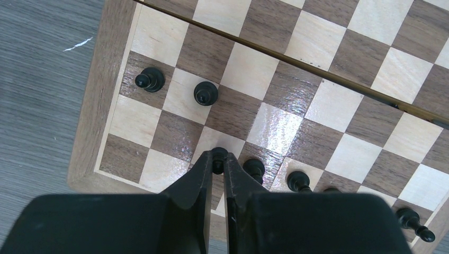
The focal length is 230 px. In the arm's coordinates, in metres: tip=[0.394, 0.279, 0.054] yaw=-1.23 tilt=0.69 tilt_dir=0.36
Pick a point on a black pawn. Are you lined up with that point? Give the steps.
Black pawn: pixel (206, 91)
Spot straight below the gripper: (217, 157)
Gap right in the image ≈ -0.006 m
Gap up in the image ≈ 0.042 m
Image right, in the arm's axes = (cos(yaw), sin(yaw)) = (cos(-1.23), sin(-1.23)) = (0.334, -0.942)
Image up, in the arm's axes = (-sin(yaw), cos(yaw)) = (0.942, 0.334)
Move = gap right × image right + gap up × image up = -0.006 × (0.334, -0.942) + 0.042 × (0.942, 0.334) = (0.038, 0.020) m
New position = tip + move = (0.394, 0.279) + (0.038, 0.020) = (0.432, 0.299) m
Length of the move = √(0.038² + 0.020²) = 0.043 m
Lined up (within 0.02 m)? 0.043 ≥ 0.02, so no
